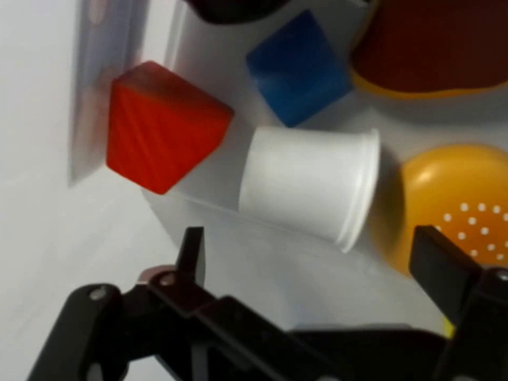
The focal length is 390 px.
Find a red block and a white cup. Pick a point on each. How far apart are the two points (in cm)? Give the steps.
Red block: pixel (168, 119), depth ≈ 13.0 cm
White cup: pixel (311, 168), depth ≈ 13.9 cm
Difference in the image plane ≈ 5.2 cm
Depth difference = 13.9 − 13.0 = 0.9 cm
Straight-line distance = √(difference in the image plane² + depth difference²) = √(5.2² + 0.9²) = 5.3 cm
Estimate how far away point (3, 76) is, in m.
0.178
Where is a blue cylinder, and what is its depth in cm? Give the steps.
Position in the image: (297, 69)
Edge pixels: (273, 34), (322, 108)
Apparent size = √((322 − 273)² + (108 − 34)²) = 89 px
Physical size ≈ 3.3 cm
Distance = focal length × physical size ÷ apparent size = 390 × 3.3 ÷ 89 = 14.5 cm
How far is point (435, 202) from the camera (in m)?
0.161
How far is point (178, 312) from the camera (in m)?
0.100
